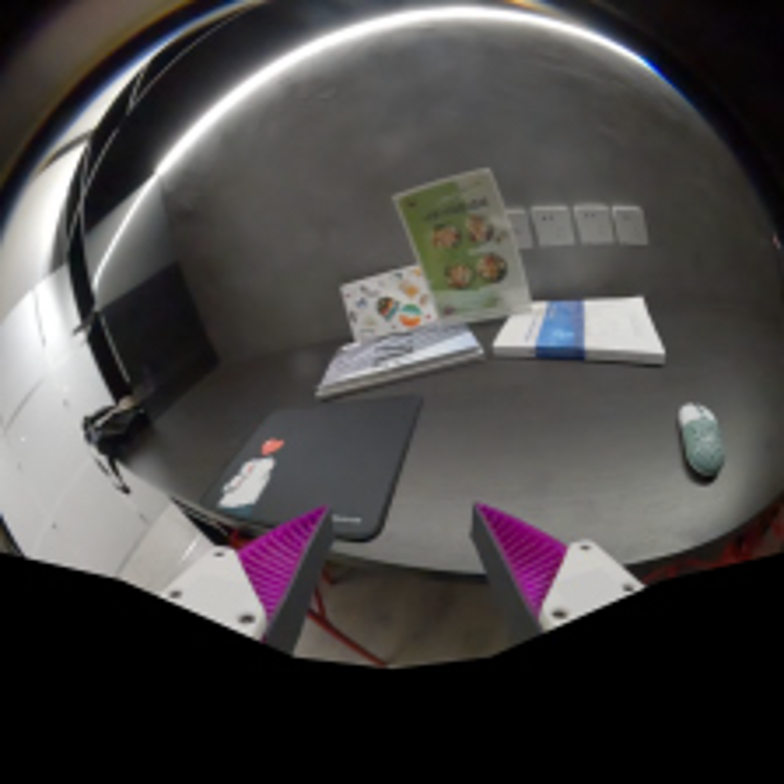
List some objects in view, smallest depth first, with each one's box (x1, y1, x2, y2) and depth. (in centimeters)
- black mouse pad: [203, 396, 420, 542], 37.2 cm
- white and blue book: [494, 298, 665, 364], 39.4 cm
- white wall socket: [574, 203, 616, 245], 47.5 cm
- white wall socket: [532, 206, 574, 245], 51.7 cm
- green menu sign: [396, 168, 532, 322], 53.5 cm
- white wall socket: [508, 206, 532, 248], 53.7 cm
- white and blue book: [315, 322, 483, 399], 59.7 cm
- white patterned card: [340, 266, 438, 343], 70.9 cm

